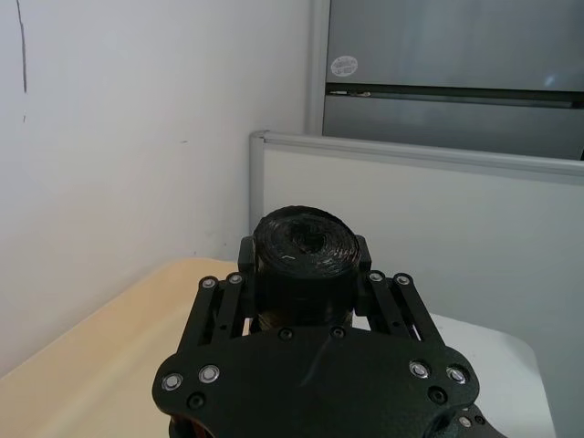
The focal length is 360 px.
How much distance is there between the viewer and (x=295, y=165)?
2.224ft

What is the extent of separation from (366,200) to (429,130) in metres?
0.285

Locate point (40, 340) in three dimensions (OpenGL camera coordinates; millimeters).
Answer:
(-287, -138, -409)

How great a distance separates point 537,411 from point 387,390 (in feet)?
1.544

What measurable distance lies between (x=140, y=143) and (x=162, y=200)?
9.4 cm

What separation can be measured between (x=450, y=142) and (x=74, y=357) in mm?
791

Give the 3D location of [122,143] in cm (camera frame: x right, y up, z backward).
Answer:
(-20.5, 9.4, -43.7)

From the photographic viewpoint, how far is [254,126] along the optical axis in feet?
2.288

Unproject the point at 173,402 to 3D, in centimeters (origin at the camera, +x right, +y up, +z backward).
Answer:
(-3.3, -5.2, -10.1)

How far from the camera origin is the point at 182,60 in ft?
1.596

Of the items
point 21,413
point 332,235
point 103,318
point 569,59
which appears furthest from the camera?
point 569,59

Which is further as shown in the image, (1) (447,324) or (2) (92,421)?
(1) (447,324)

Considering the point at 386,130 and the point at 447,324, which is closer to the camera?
the point at 447,324

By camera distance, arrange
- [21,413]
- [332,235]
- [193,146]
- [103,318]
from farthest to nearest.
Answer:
[193,146], [103,318], [21,413], [332,235]

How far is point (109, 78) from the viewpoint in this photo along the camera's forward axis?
15.62 inches

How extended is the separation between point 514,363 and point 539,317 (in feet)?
0.479

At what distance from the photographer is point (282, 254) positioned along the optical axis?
0.512 feet

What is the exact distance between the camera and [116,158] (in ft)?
1.425

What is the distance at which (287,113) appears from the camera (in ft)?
2.657

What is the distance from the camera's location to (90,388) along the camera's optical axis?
409 millimetres

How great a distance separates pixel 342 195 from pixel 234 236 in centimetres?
23.4

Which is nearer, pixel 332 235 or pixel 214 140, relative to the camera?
pixel 332 235

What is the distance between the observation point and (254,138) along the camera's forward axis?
0.692m
